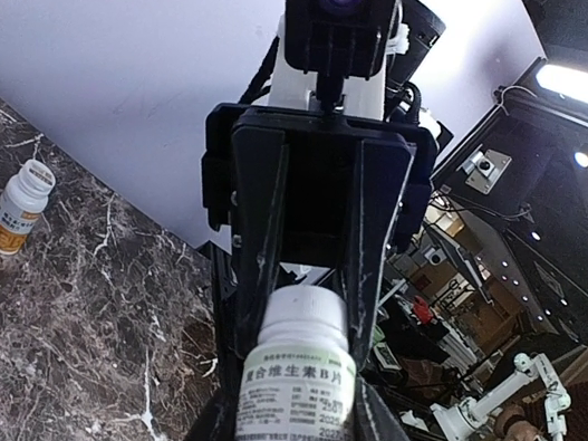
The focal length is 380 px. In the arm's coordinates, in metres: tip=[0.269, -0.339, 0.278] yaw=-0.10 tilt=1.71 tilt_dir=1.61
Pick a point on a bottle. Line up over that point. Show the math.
Bottle: pixel (296, 404)
Where the gripper would land: (294, 403)
Gap right in the image ≈ -0.010 m
Gap up in the image ≈ -0.015 m
Image right, in the arm's axes = (cos(yaw), sin(yaw)) = (cos(-0.10), sin(-0.10)) = (0.995, -0.100)
Image up, in the arm's axes = (-sin(yaw), cos(yaw)) = (0.100, 0.995)
Move = gap right × image right + gap up × image up = -0.010 × (0.995, -0.100) + (-0.015) × (0.100, 0.995) = (-0.011, -0.014) m
Target = tip + move = (0.269, -0.339) + (-0.011, -0.014) = (0.258, -0.353) m
Length of the move = √((-0.011)² + (-0.014)²) = 0.018 m
Lined up before moving (within 0.02 m)? 0.018 < 0.02, so yes
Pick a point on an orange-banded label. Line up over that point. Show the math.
Orange-banded label: pixel (6, 240)
Where the gripper would land: (294, 403)
Gap right in the image ≈ -0.190 m
Gap up in the image ≈ 0.235 m
Image right, in the arm's axes = (cos(yaw), sin(yaw)) = (cos(-0.10), sin(-0.10)) = (0.995, -0.100)
Image up, in the arm's axes = (-sin(yaw), cos(yaw)) = (0.100, 0.995)
Move = gap right × image right + gap up × image up = -0.190 × (0.995, -0.100) + 0.235 × (0.100, 0.995) = (-0.166, 0.253) m
Target = tip + move = (0.269, -0.339) + (-0.166, 0.253) = (0.103, -0.086) m
Length of the move = √((-0.166)² + 0.253²) = 0.303 m
Lined up before moving (within 0.02 m)? 0.303 ≥ 0.02, so no
